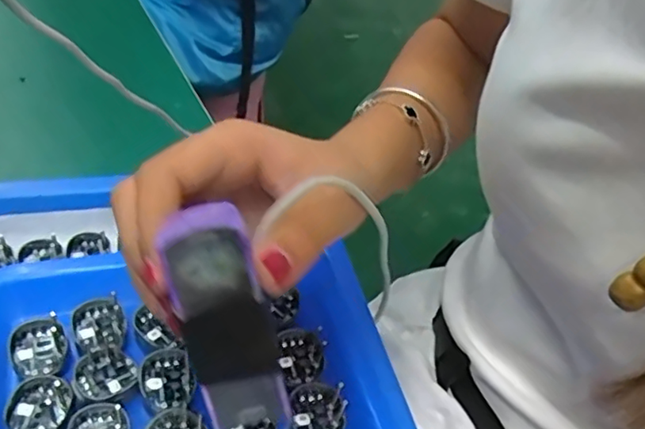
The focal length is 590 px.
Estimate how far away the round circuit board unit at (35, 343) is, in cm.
26.9
